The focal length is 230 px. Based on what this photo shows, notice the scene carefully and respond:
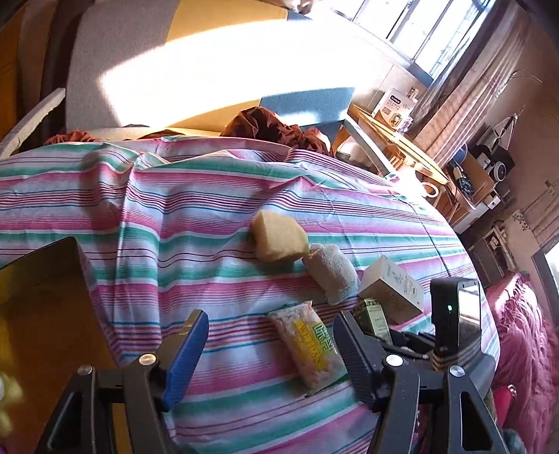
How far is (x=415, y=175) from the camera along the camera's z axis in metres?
1.037

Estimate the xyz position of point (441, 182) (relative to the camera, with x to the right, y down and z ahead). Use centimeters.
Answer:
(89.1, -26.8, 103.4)

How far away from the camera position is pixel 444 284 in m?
0.153

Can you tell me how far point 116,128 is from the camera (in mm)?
620

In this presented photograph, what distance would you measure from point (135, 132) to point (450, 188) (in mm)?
1936

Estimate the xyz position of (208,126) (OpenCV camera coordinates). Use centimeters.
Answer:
(-25.9, -38.2, 78.1)

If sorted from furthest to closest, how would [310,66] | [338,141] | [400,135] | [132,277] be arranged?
[338,141] → [400,135] → [310,66] → [132,277]

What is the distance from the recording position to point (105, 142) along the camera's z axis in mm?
294

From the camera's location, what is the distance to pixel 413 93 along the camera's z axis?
2.923ft

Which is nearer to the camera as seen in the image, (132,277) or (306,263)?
(132,277)

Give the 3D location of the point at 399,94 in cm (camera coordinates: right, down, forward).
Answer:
(60.6, -68.7, 92.1)

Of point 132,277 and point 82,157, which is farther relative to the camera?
point 82,157

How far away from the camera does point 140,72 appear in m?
0.550

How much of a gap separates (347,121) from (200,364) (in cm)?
100.2

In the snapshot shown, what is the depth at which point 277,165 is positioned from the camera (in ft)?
1.163

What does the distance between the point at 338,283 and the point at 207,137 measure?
14.19 inches

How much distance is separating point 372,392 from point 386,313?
11.35 inches

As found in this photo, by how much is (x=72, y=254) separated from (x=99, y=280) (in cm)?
4.2

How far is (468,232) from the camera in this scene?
1829 millimetres

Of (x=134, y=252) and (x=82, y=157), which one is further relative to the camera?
(x=82, y=157)

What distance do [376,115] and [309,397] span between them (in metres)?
1.242

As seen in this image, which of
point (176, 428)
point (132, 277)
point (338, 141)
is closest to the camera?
point (176, 428)

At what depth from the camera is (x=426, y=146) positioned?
1305 millimetres
